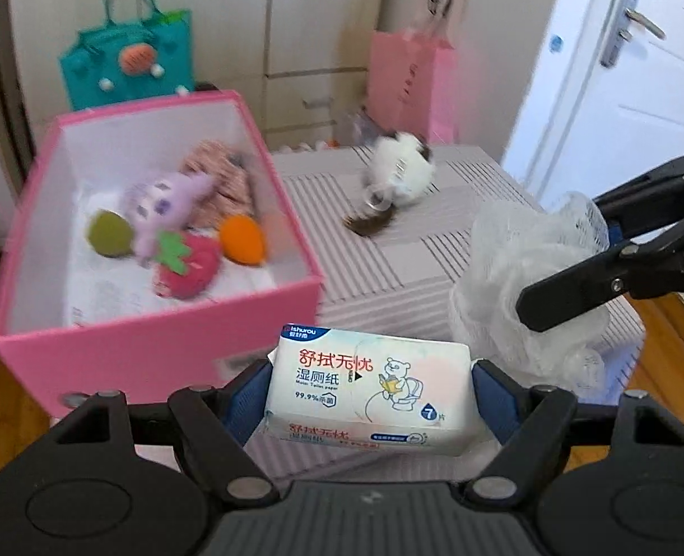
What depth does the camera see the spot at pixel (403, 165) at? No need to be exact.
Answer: 44 centimeters
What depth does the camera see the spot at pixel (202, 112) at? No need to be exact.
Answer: 41 centimeters
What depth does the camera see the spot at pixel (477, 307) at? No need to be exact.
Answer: 16 centimeters
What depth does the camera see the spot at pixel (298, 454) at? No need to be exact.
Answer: 27 centimeters
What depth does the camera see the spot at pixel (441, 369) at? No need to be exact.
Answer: 14 centimeters
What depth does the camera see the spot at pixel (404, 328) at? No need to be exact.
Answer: 36 centimeters
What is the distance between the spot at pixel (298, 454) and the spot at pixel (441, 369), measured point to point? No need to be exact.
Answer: 18 centimeters
